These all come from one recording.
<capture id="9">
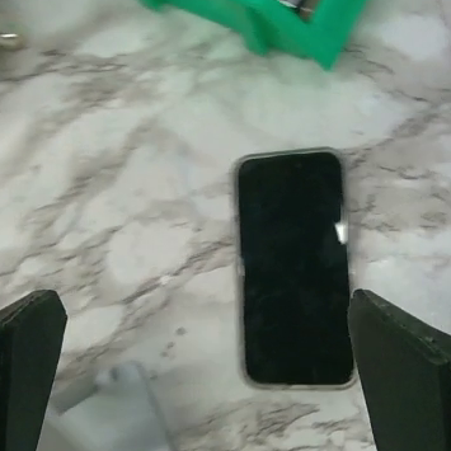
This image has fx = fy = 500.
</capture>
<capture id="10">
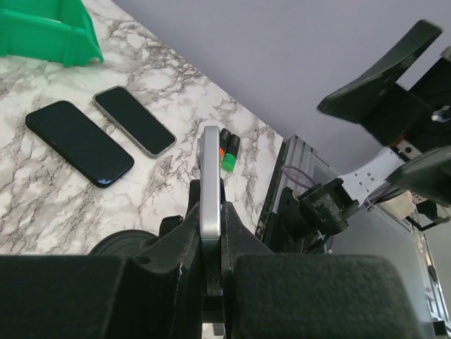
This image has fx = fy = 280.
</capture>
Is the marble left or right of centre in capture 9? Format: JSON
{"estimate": "left"}
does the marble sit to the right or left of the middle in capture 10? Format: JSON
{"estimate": "left"}
